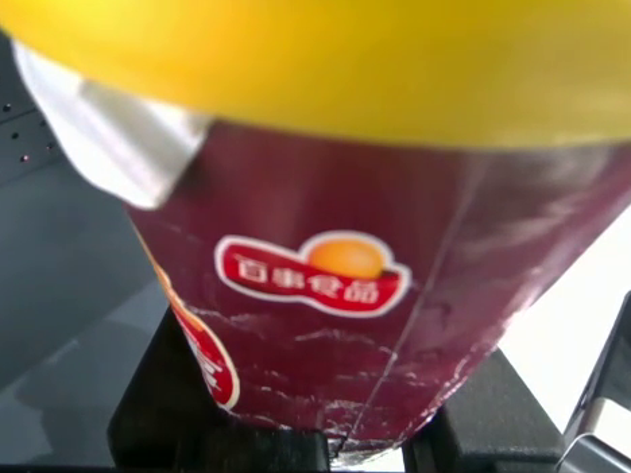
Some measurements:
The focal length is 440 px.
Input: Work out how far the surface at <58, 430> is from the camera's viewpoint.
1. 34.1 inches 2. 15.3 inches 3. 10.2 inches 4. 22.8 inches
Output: 3. 10.2 inches
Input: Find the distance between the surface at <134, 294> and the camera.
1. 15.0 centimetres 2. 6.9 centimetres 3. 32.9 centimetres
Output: 3. 32.9 centimetres
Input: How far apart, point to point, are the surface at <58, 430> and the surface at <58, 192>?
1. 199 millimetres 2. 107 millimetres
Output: 1. 199 millimetres
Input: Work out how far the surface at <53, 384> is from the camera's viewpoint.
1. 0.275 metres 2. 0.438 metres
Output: 1. 0.275 metres
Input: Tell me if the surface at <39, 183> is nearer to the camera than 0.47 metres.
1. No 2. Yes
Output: 2. Yes
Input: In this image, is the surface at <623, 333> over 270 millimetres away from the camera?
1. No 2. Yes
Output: 2. Yes
